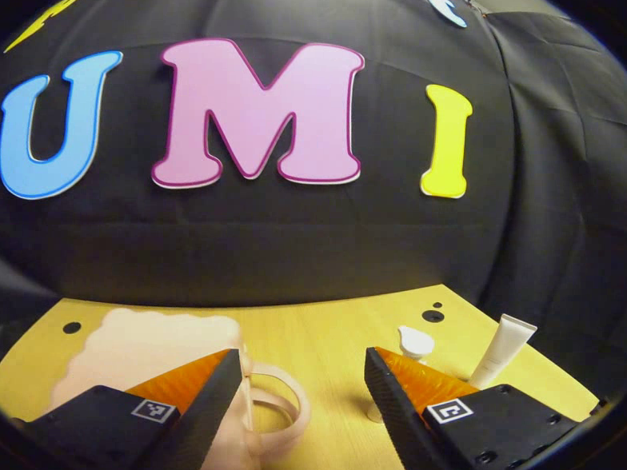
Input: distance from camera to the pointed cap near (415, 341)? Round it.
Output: 22 cm
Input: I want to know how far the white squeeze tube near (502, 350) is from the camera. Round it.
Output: 26 cm
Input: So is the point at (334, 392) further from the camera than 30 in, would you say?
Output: no
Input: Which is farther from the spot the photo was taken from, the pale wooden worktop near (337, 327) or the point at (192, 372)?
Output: the pale wooden worktop near (337, 327)
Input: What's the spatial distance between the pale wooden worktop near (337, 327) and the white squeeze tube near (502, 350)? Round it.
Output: 34 cm
